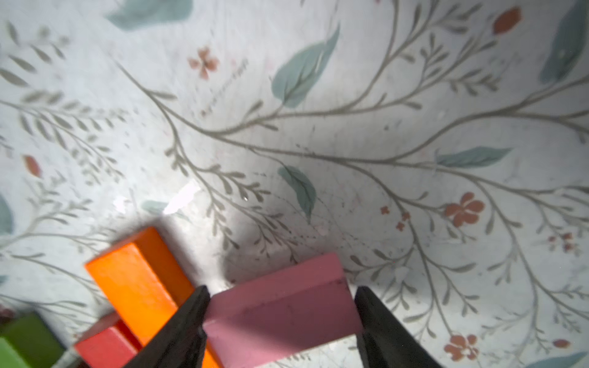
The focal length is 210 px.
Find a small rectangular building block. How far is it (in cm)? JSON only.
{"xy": [287, 312], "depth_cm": 7.9}
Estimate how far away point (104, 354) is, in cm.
10.4
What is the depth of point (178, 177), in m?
0.09
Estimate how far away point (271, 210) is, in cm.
9.6
